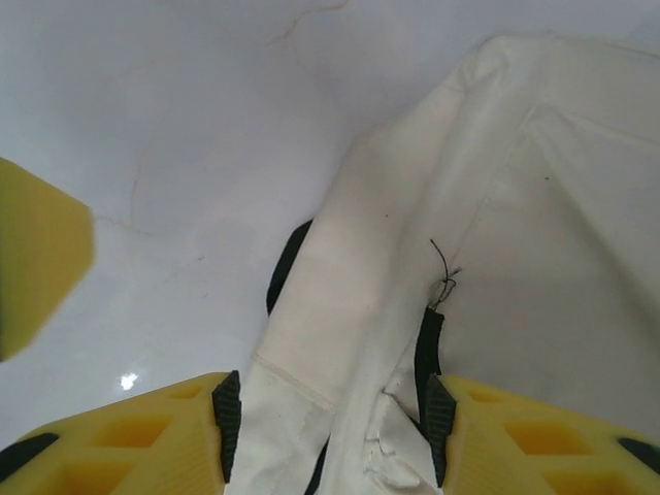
| the point at <448, 368> or the point at <290, 235> in front | the point at <448, 368> |
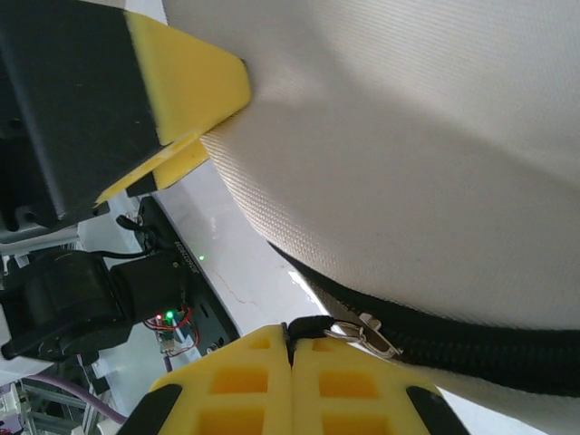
| the point at <52, 326> or the point at <143, 204> in front | the point at <52, 326> |
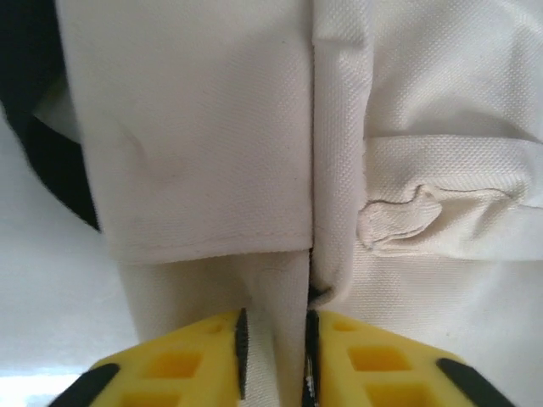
| the point at <148, 41> or the point at <134, 360> in front | the point at <134, 360> |
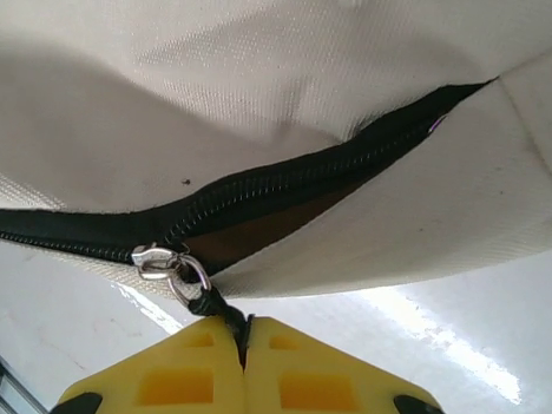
| the point at <395, 209> or the point at <175, 356> in front | the point at <175, 356> |
